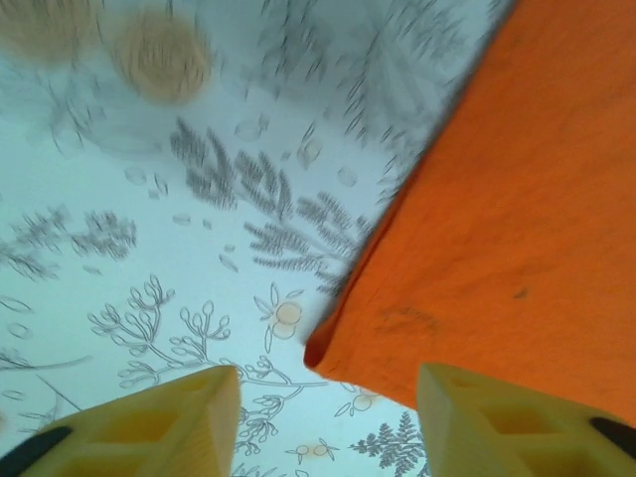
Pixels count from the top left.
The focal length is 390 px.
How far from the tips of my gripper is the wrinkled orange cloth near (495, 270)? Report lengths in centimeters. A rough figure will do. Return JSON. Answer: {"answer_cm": 11}
